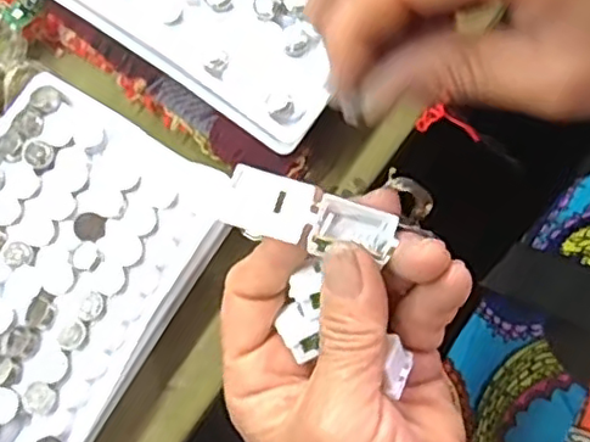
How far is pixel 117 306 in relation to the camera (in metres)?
0.262

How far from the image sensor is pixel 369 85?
20.4 cm

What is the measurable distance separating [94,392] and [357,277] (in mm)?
110

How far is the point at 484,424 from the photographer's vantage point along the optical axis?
361mm

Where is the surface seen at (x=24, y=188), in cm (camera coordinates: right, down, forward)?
(-10.1, -1.3, 27.2)

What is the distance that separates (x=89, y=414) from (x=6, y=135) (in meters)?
0.109

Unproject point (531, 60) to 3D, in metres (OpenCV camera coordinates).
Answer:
(0.065, -0.044, 0.192)

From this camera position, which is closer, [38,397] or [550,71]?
[550,71]

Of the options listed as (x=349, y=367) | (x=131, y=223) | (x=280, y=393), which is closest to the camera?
(x=349, y=367)

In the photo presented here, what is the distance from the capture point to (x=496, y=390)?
1.186 feet

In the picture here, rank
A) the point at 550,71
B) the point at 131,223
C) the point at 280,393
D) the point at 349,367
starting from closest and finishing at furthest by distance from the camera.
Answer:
the point at 550,71 → the point at 349,367 → the point at 280,393 → the point at 131,223

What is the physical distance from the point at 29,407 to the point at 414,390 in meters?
0.134

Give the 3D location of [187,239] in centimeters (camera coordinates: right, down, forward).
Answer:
(-4.0, 0.6, 26.9)

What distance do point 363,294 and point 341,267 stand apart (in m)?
0.011

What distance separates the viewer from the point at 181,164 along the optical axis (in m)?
0.271

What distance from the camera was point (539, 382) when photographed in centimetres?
34.4

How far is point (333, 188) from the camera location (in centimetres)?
29.4

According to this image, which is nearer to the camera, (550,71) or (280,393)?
(550,71)

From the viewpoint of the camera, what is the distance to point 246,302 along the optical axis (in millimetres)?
245

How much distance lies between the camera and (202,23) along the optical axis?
0.905 ft

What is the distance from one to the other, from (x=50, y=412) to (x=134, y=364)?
0.033 m

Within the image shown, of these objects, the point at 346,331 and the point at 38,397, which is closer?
the point at 346,331
